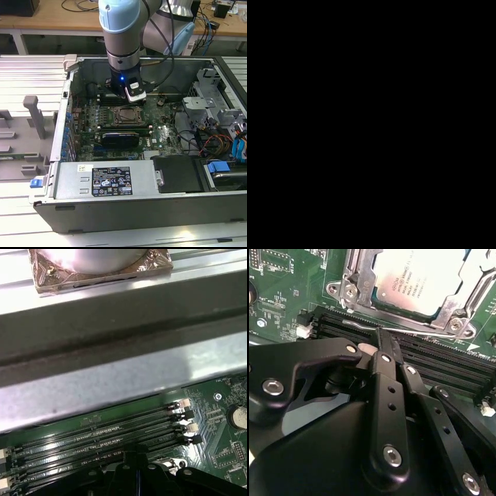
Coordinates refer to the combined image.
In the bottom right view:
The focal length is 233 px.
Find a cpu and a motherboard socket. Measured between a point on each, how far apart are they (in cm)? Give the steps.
Cpu: pixel (424, 268), depth ≈ 12.7 cm
Motherboard socket: pixel (357, 270), depth ≈ 13.7 cm
Gap across the image ≈ 3.7 cm
Depth gap = 13.7 - 12.7 = 1.0 cm
Distance = sqrt(gap across the image^2 + depth gap^2) = sqrt(3.7^2 + 1.0^2) = 3.8 cm
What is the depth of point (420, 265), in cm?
12.7
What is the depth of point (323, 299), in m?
0.16
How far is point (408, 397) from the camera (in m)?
0.11
